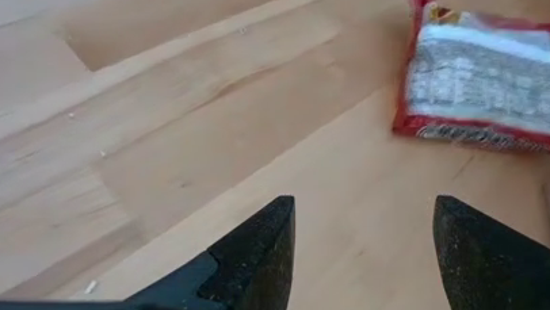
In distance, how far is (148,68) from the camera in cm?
25.0

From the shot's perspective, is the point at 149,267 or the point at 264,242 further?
the point at 149,267

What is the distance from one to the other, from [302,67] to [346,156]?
0.066 meters

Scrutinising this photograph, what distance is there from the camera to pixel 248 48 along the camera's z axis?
0.274 m

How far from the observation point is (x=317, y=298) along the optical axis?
21.2 centimetres

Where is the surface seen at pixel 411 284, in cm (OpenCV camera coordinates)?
(7.2, 6.8, 22.6)

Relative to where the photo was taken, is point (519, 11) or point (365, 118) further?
point (519, 11)

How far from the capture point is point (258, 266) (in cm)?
7.1

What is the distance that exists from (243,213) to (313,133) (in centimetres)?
6.5

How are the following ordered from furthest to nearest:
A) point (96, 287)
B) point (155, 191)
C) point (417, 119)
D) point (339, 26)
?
point (339, 26)
point (417, 119)
point (155, 191)
point (96, 287)

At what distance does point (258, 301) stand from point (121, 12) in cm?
23.5

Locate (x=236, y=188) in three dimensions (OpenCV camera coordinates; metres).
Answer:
(-0.019, 0.017, 0.229)

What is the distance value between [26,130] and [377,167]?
18.1cm

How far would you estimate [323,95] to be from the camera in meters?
0.271

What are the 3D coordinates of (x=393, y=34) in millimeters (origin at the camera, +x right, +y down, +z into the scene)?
(88, -89, 315)

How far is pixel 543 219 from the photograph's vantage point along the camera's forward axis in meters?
0.267

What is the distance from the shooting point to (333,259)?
0.733ft

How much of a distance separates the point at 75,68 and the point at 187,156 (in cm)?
7.6

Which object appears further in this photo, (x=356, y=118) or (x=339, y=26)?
(x=339, y=26)

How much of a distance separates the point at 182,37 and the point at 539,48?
243mm

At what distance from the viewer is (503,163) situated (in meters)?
0.282

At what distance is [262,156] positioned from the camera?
0.790 ft

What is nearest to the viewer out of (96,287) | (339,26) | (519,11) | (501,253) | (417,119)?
(501,253)
